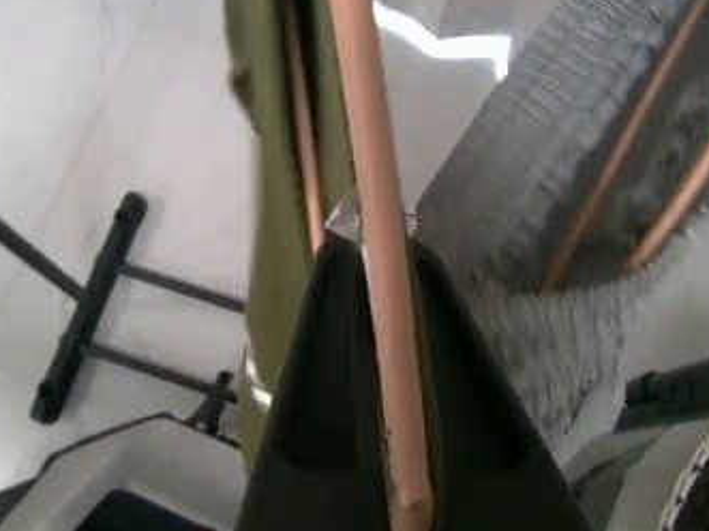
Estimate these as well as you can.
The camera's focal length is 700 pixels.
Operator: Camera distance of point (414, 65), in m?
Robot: It's roughly 1.295 m from the lens.
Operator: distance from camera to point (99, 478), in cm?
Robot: Around 82.0 cm.
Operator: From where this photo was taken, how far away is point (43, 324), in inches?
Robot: Maybe 44.3 in.
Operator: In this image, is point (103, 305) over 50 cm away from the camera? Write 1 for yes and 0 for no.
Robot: 1
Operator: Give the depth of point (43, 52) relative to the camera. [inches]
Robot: 49.6 in or so.
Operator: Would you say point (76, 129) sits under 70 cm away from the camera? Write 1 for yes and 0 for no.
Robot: 0
